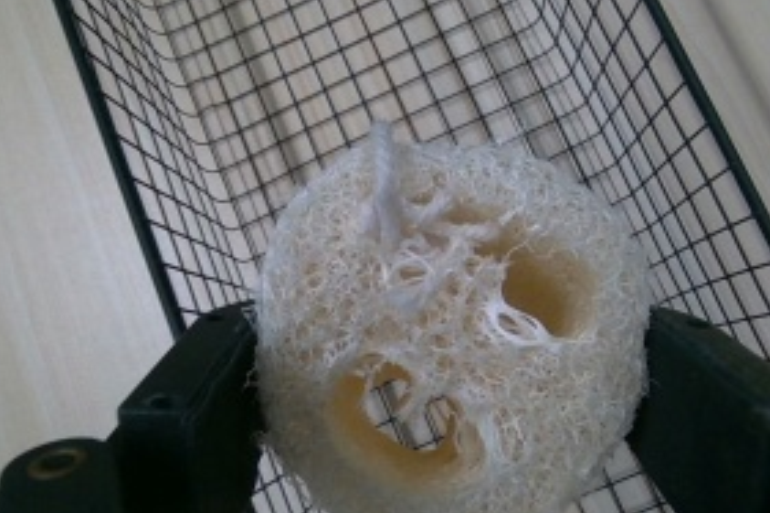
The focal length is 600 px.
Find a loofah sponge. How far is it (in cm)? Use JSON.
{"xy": [456, 275], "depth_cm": 7.0}
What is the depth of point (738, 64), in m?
0.22
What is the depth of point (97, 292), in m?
0.24
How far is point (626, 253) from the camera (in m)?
0.08
